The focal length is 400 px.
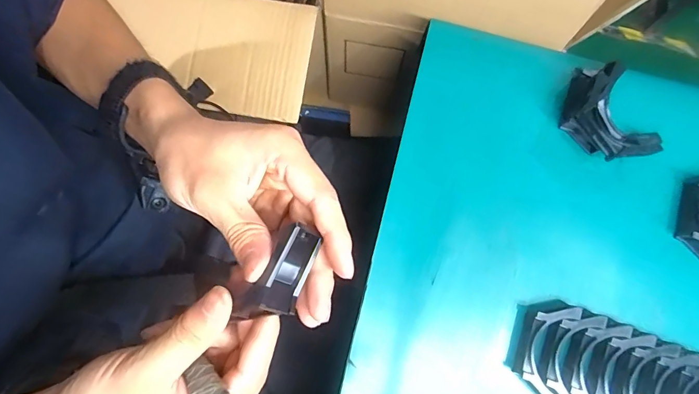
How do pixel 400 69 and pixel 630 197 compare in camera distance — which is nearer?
pixel 630 197

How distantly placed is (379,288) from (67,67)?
31.9cm

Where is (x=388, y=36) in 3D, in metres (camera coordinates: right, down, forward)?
(0.052, -0.218, 0.545)

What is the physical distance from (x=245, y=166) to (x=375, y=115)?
0.50 meters

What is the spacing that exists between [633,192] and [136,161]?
469 mm

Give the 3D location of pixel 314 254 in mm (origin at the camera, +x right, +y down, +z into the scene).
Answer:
(-18, 30, 208)

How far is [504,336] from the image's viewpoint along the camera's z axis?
15.16 inches

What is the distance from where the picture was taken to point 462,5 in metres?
0.47

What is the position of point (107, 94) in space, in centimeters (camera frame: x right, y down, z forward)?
(-16.1, -6.8, 26.4)

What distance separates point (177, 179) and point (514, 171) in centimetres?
33.9

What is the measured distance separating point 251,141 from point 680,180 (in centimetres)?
44.3

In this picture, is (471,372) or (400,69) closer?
(471,372)

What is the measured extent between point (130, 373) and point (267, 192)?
115 millimetres

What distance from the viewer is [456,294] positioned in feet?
1.29

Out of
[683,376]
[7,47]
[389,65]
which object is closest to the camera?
[7,47]

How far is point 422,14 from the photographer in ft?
1.61

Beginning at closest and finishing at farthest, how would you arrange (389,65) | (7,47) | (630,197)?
(7,47), (630,197), (389,65)

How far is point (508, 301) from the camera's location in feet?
1.27

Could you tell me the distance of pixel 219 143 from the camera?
8.60 inches

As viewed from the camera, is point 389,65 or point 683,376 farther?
point 389,65

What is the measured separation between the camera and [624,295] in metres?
0.40

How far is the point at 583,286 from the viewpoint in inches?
15.48

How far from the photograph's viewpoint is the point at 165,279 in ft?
1.31
